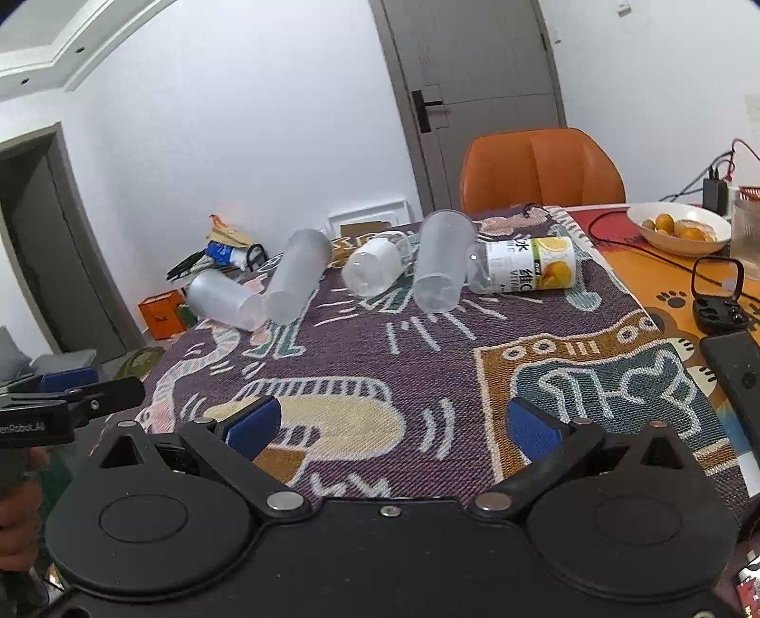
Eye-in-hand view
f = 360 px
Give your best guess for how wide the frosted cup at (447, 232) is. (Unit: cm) 6.0
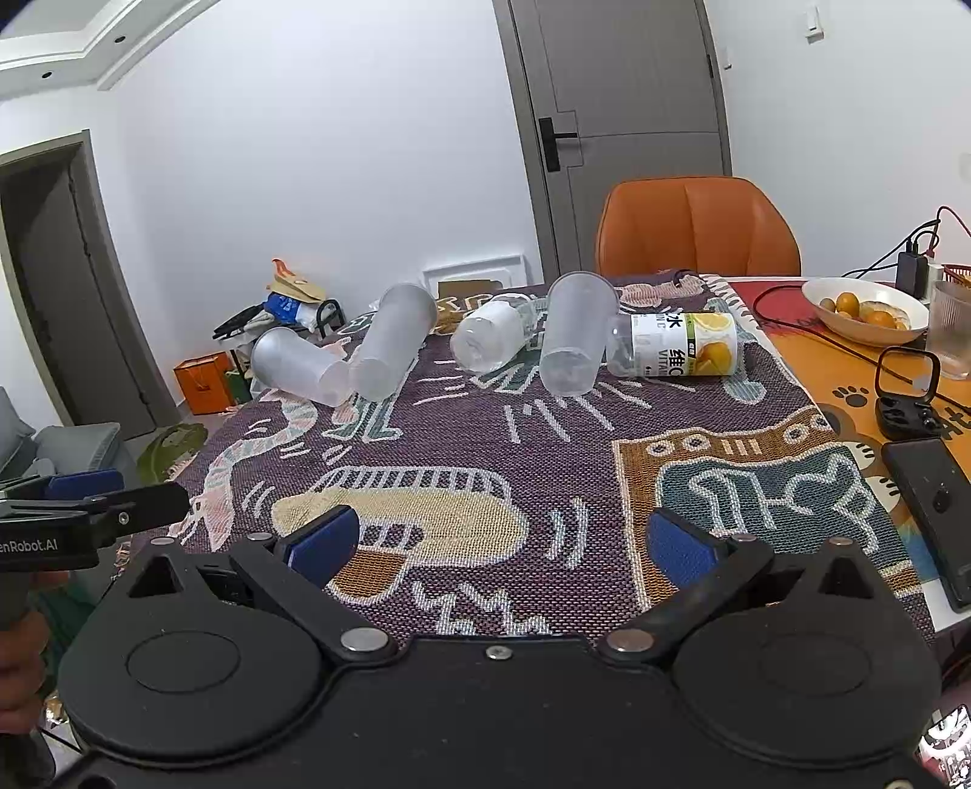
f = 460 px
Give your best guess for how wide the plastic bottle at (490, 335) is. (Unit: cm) 6.6
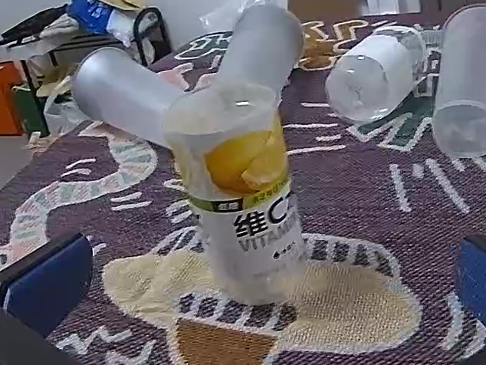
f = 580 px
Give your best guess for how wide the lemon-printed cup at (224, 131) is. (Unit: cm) 5.5
